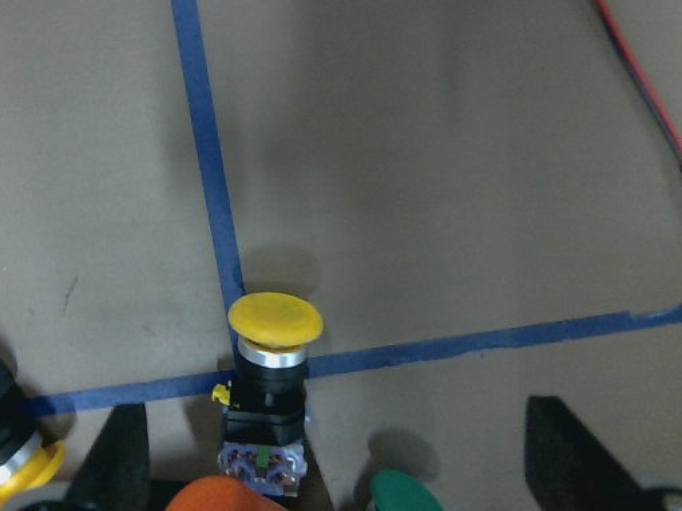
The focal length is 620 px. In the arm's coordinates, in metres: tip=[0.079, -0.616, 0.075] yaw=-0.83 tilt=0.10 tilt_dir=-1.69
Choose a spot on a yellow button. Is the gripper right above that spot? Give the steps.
Yellow button: pixel (277, 320)
Where the gripper would land: (296, 277)
Error right in the image ≈ -0.010 m
Error up in the image ≈ -0.009 m
Image right, in the arm's axes = (cos(yaw), sin(yaw)) = (cos(-0.83), sin(-0.83)) = (0.675, -0.738)
Image up, in the arm's axes = (-sin(yaw), cos(yaw)) = (0.738, 0.675)
Move = error right × image right + error up × image up = -0.010 × (0.675, -0.738) + (-0.009) × (0.738, 0.675) = (-0.013, 0.001) m
Goal = tip + move = (0.079, -0.616) + (-0.013, 0.001) = (0.066, -0.615) m
Distance to move = √((-0.013)² + 0.001²) = 0.013 m
Lined up (within 0.02 m)? 0.013 < 0.02, so yes
